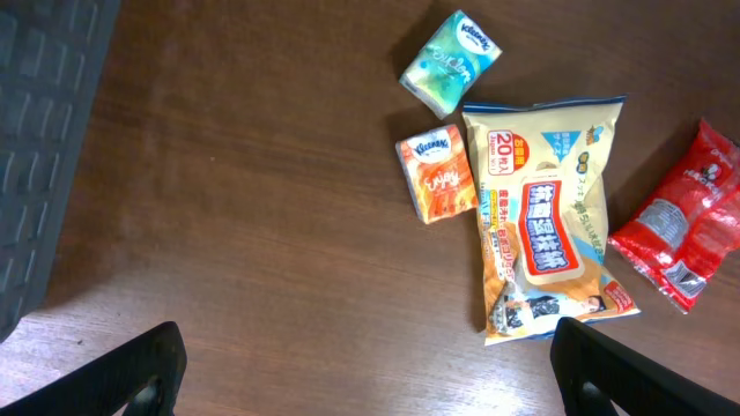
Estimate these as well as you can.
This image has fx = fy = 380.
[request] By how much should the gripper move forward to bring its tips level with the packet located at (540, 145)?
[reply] 240 millimetres
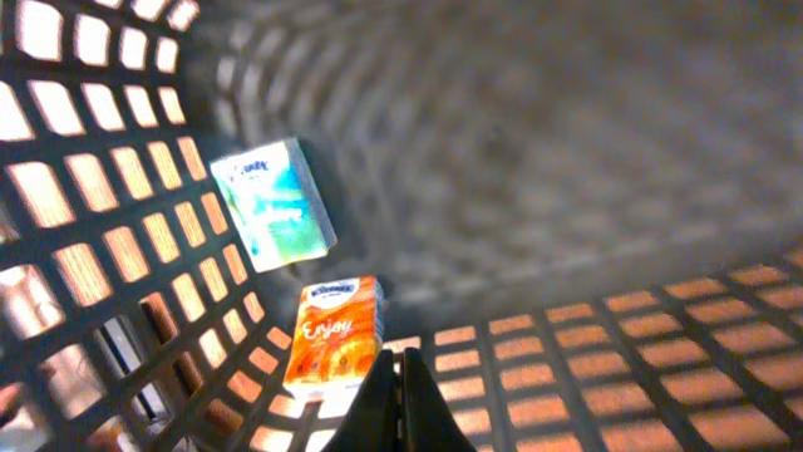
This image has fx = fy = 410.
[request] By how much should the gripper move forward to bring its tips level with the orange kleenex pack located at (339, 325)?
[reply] 119 millimetres
